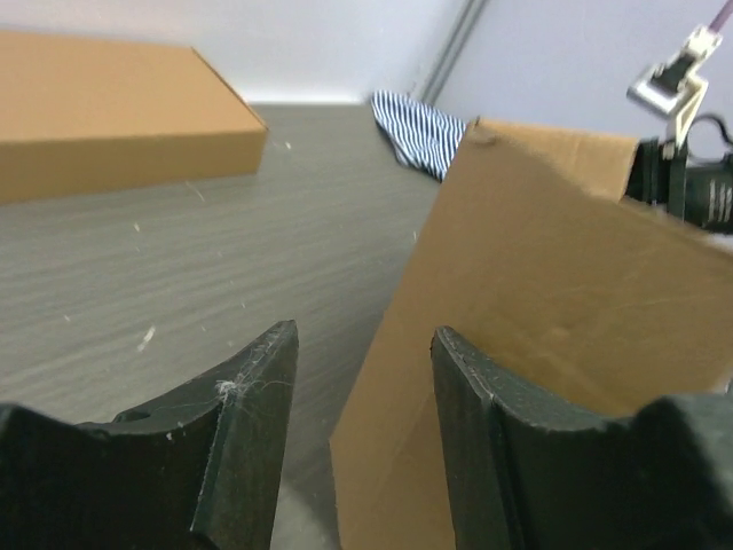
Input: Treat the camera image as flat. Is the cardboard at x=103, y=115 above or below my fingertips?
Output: Above
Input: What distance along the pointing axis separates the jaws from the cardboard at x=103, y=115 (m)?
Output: 0.284 m
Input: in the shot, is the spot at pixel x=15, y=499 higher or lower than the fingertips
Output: Lower
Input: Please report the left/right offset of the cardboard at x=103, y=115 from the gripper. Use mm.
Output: Left: 237 mm
